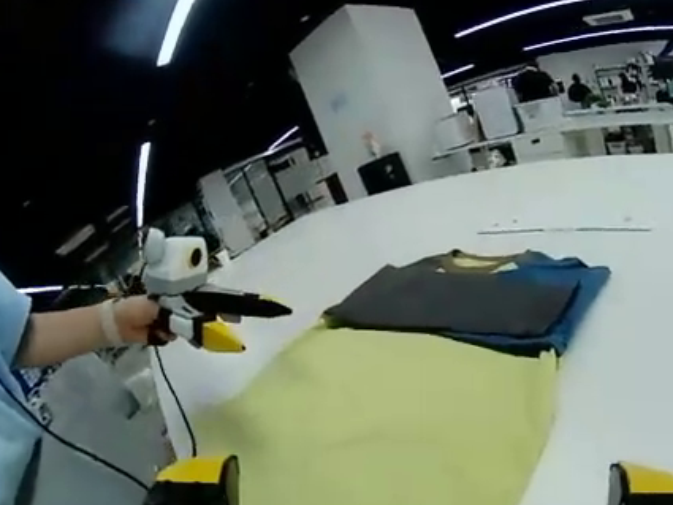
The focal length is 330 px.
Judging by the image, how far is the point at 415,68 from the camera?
2954 mm

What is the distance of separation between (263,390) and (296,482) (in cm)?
15.7

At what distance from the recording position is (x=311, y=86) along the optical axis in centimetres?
335.0

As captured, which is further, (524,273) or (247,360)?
(247,360)

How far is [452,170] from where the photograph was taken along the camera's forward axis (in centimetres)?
296.8

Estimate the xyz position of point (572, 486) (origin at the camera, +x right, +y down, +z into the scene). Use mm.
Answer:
(123, 127, 113)

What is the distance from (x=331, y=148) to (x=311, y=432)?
3477 millimetres

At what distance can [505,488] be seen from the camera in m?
0.133

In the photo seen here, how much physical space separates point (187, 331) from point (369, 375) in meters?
0.194

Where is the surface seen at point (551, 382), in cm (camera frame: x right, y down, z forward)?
(15.0, 9.0, 18.7)

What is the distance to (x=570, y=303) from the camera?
244 mm

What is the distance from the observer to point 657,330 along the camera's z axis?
0.171 meters

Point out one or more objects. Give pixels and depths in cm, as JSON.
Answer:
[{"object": "shirt", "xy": [472, 299], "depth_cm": 33.0}]

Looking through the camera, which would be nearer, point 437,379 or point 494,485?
point 494,485

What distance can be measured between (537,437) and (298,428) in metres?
0.205

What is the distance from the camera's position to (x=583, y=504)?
99 mm

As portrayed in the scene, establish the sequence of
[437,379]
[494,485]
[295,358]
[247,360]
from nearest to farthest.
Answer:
[494,485], [437,379], [295,358], [247,360]

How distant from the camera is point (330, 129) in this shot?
338.7cm
